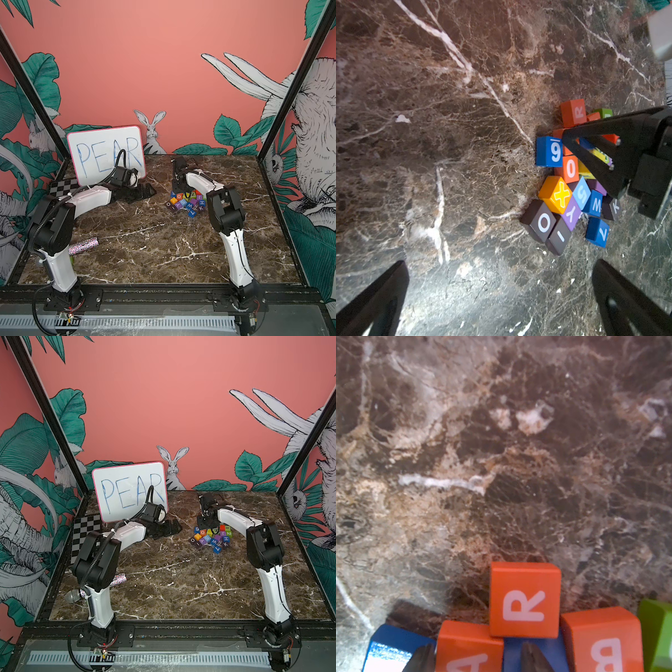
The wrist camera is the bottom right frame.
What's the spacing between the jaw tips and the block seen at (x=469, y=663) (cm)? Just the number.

0.3

